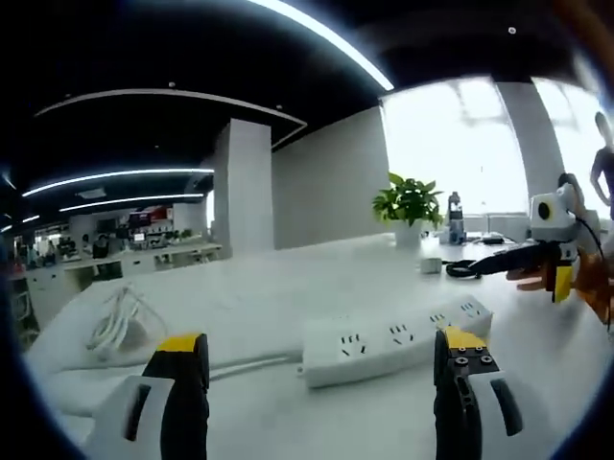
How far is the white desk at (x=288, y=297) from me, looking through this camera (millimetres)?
356

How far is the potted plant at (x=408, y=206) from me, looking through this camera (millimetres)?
890

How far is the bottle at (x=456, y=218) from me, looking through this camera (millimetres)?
762

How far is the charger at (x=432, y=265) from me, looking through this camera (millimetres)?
411

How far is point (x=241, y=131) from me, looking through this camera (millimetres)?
2728

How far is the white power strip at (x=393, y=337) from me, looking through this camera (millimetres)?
151

